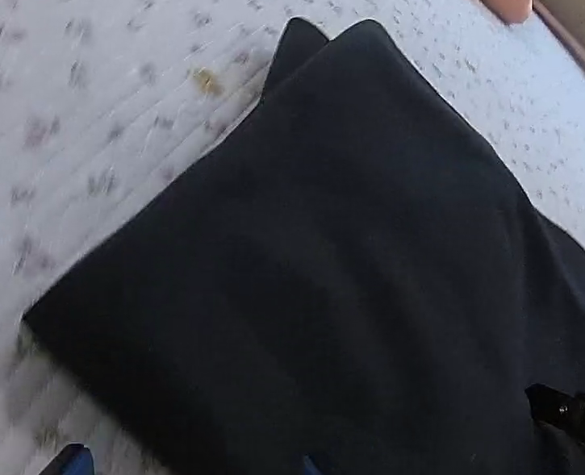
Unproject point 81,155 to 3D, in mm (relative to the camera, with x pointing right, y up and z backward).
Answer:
(-86, 35, -238)

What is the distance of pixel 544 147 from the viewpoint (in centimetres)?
74.8

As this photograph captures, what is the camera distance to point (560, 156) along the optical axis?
0.78 meters

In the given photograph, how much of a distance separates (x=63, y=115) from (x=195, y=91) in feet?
0.28

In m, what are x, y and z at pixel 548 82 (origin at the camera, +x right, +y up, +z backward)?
(0.477, 0.292, -1.022)

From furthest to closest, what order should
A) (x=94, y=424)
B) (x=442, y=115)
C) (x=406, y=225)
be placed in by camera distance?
(x=442, y=115)
(x=406, y=225)
(x=94, y=424)

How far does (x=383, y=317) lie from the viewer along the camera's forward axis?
0.25 metres

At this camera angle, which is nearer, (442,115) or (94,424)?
(94,424)

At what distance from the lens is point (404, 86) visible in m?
0.35

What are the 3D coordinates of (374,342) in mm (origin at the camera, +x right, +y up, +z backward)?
(34, -42, -243)

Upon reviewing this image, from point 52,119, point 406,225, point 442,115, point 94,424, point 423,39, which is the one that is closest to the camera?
point 94,424

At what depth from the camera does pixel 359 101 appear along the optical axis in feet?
1.06

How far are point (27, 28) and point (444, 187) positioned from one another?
22.8cm

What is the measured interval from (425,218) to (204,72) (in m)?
0.14

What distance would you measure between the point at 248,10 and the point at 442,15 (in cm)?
45.7

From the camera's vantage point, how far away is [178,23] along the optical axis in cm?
33.8

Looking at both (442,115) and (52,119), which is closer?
(52,119)

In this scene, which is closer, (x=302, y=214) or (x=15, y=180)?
(x=15, y=180)

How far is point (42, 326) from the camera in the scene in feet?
0.59

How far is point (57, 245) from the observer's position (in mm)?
208

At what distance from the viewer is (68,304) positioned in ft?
0.60

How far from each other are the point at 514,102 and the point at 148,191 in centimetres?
64.3

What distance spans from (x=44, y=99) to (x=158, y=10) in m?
0.12
